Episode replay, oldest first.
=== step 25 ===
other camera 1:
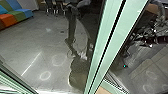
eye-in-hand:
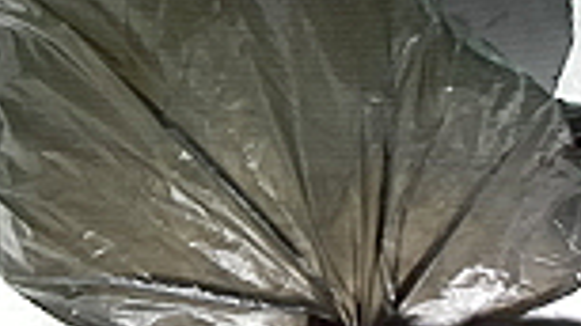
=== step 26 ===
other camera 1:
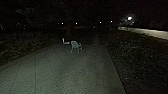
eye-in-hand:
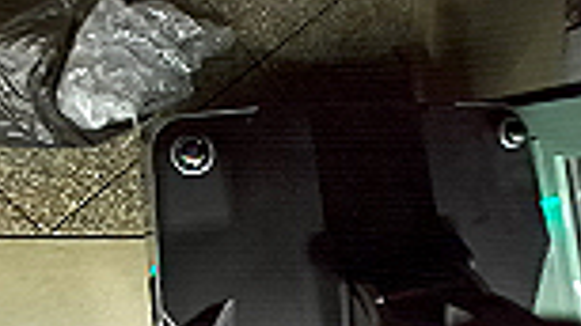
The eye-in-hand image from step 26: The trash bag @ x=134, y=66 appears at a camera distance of 51.3 cm.
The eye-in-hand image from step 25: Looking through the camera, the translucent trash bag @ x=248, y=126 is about 12.9 cm away.
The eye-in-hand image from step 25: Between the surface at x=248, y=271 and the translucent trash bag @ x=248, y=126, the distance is 5.5 cm.
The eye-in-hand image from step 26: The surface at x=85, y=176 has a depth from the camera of 64.7 cm.
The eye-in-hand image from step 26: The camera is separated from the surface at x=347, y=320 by 42.9 cm.
